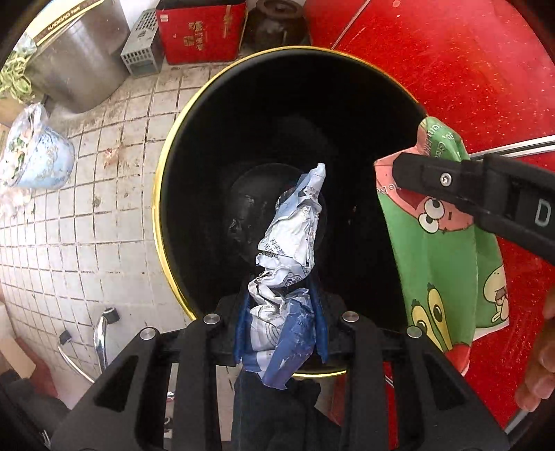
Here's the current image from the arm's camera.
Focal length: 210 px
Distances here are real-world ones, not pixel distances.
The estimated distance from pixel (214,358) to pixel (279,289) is 46 millimeters.
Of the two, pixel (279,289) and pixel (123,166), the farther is pixel (123,166).
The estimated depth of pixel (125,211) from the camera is 517 millimeters.
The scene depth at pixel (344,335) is 68 millimeters.
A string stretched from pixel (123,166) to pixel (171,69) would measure 398 millimeters.
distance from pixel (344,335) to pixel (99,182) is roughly 762 millimeters
